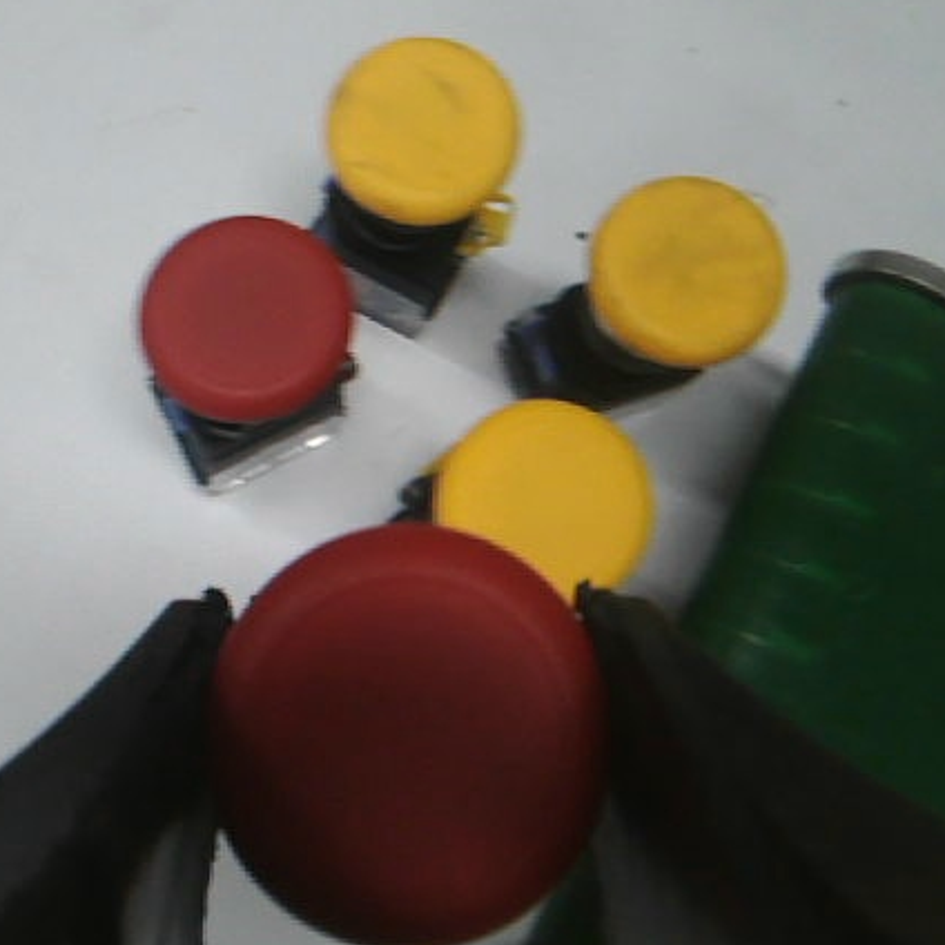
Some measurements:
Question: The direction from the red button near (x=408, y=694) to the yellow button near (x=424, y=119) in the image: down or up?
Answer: Up.

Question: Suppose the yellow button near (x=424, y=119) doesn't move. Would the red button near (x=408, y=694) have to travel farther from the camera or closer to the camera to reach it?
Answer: Farther.

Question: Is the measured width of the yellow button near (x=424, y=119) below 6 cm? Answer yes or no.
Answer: Yes.

